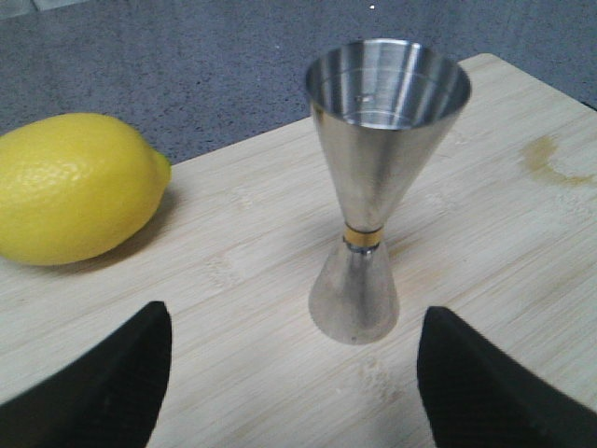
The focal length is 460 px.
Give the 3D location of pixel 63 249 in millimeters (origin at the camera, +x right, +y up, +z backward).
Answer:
(-102, -19, -201)

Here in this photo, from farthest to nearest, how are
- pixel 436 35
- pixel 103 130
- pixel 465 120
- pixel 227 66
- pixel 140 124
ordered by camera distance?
1. pixel 436 35
2. pixel 227 66
3. pixel 140 124
4. pixel 465 120
5. pixel 103 130

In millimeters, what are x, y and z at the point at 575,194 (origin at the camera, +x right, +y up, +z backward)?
(154, 6, -259)

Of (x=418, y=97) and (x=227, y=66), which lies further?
(x=227, y=66)

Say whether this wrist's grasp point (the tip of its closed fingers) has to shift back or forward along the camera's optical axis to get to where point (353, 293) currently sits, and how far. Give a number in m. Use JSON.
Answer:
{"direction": "forward", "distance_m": 0.071}

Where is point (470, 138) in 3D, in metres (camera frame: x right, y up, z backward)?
(0.110, 0.043, -0.296)

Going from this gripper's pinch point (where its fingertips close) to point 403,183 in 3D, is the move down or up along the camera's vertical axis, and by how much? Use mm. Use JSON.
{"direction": "up", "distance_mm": 40}

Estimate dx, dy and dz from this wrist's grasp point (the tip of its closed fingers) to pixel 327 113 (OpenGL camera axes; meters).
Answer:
(0.008, 0.057, -0.004)

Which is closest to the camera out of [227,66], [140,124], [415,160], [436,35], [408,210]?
[415,160]

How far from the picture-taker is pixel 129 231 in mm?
217

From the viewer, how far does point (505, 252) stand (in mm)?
232

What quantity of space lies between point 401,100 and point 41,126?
6.16 inches

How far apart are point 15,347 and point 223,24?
1.149 ft

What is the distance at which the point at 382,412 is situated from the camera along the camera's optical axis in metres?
0.179

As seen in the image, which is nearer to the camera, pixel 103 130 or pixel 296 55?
pixel 103 130

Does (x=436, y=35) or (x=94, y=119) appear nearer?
(x=94, y=119)

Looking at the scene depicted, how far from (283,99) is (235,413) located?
0.245 m

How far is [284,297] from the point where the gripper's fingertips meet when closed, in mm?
100

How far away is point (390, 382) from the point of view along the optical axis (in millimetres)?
187

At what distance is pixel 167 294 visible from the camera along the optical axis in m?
0.215

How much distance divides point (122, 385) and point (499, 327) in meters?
0.171

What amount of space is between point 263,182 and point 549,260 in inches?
6.13

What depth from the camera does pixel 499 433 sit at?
7.6cm

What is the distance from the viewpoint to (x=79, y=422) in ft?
0.220

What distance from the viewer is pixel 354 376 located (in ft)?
0.619

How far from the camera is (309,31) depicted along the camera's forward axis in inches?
17.34

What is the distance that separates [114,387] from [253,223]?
0.169m
